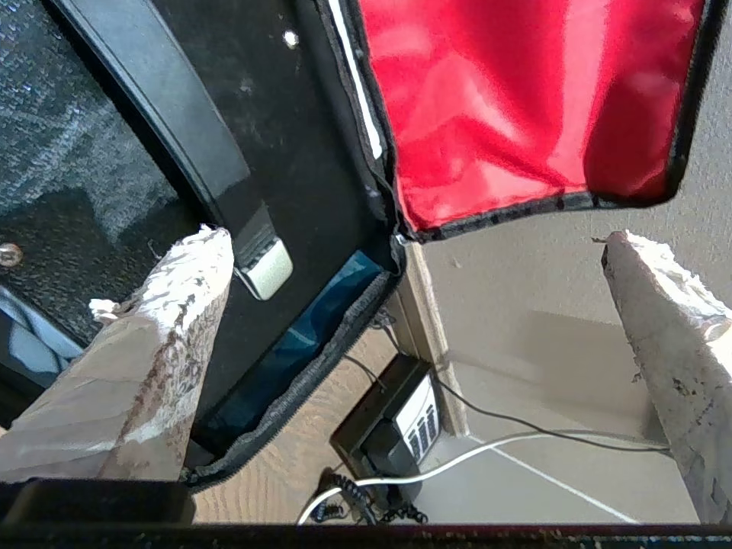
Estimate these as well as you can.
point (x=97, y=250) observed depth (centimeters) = 19
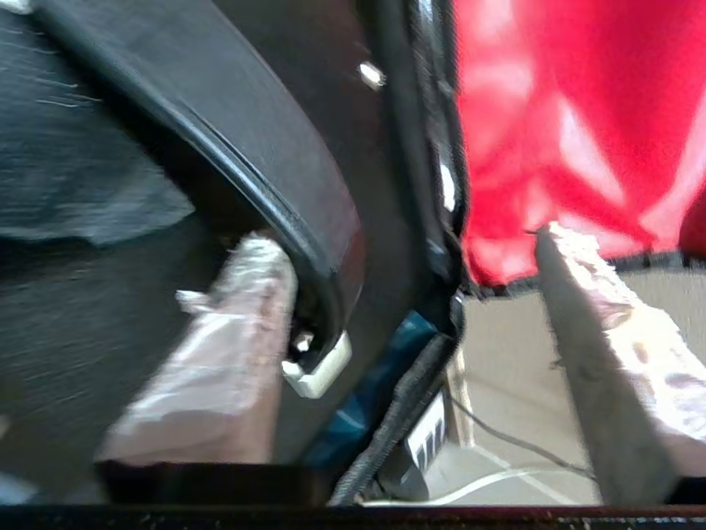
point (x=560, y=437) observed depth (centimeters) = 55
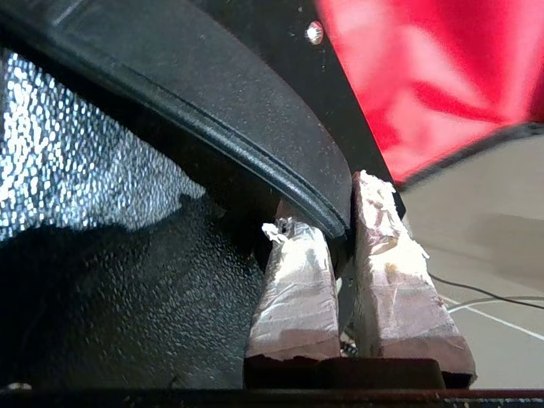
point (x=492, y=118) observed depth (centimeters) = 25
